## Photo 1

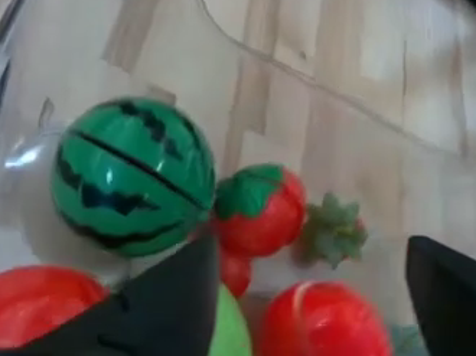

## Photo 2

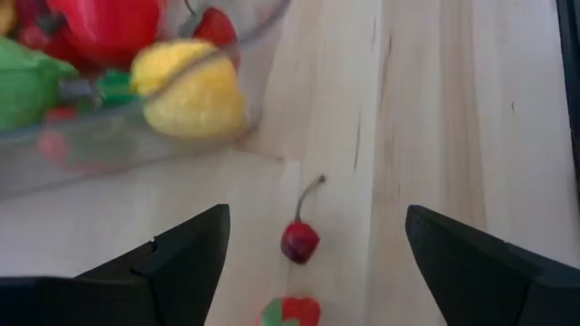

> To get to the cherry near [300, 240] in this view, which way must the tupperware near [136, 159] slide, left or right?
Right.
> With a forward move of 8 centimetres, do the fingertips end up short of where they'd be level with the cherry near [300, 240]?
No.
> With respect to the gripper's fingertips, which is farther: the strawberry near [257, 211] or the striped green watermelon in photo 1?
The strawberry.
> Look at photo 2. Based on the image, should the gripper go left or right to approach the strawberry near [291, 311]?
Left.
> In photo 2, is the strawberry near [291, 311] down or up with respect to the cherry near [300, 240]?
Down.
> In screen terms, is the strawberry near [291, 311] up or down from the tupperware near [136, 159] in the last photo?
Down.
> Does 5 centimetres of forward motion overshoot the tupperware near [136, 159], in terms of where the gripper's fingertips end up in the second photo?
No.
